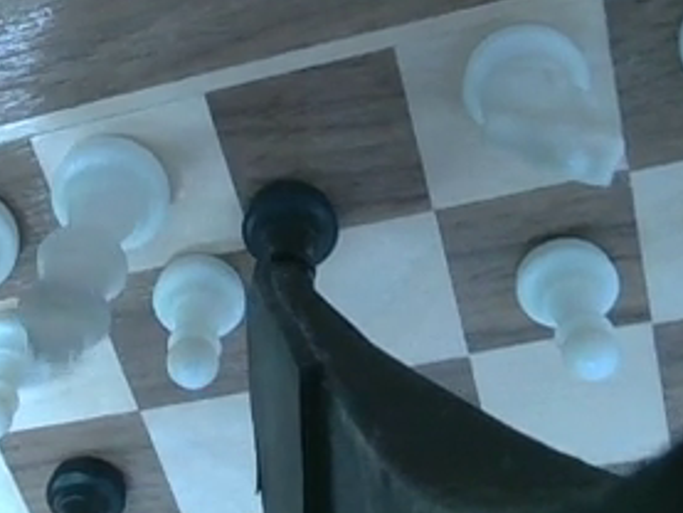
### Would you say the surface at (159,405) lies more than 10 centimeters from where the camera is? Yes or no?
yes

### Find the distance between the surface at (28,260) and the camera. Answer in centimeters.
I'd say 18.2 centimeters.

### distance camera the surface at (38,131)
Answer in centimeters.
Around 16.9 centimeters.

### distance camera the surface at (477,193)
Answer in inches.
The depth is 7.0 inches.

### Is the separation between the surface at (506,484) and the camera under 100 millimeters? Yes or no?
yes

